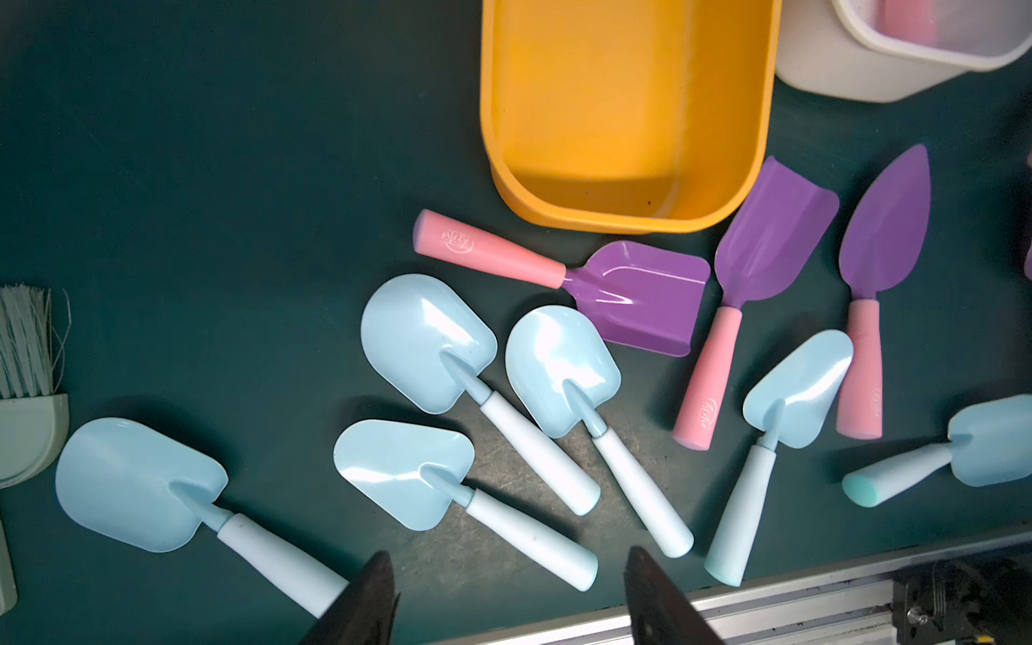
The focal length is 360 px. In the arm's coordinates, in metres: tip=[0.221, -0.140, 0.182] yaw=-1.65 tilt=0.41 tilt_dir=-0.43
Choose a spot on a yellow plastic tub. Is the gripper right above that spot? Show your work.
Yellow plastic tub: pixel (625, 90)
Spot straight below the gripper: (477, 394)
Gap right in the image: about 0.107 m
Gap up in the image: about 0.200 m
Image right, in the arm's axes = (cos(yaw), sin(yaw)) = (cos(-1.65), sin(-1.65)) = (-0.079, -0.997)
Image up, in the arm's axes = (-sin(yaw), cos(yaw)) = (0.997, -0.079)
Move = gap right * image right + gap up * image up = 0.107 * (-0.079, -0.997) + 0.200 * (0.997, -0.079) = (0.191, -0.122) m
Target = tip + move = (0.221, -0.140) + (0.191, -0.122) = (0.412, -0.262) m
Distance to move = sqrt(0.191^2 + (-0.122)^2) = 0.227 m
Lined up (within 0.02 m)? 0.227 >= 0.02, so no
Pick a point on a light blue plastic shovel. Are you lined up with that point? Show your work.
Light blue plastic shovel: pixel (790, 399)
Spot straight below the gripper: (477, 394)
Gap right in the image: about 0.254 m
Gap up in the image: about -0.013 m
Image right, in the arm's axes = (cos(yaw), sin(yaw)) = (cos(-1.65), sin(-1.65)) = (-0.079, -0.997)
Image up, in the arm's axes = (-sin(yaw), cos(yaw)) = (0.997, -0.079)
Move = gap right * image right + gap up * image up = 0.254 * (-0.079, -0.997) + (-0.013) * (0.997, -0.079) = (-0.033, -0.252) m
Target = tip + move = (0.221, -0.140) + (-0.033, -0.252) = (0.188, -0.392) m
Distance to move = sqrt((-0.033)^2 + (-0.252)^2) = 0.254 m
Lined up (within 0.02 m)? 0.254 >= 0.02, so no
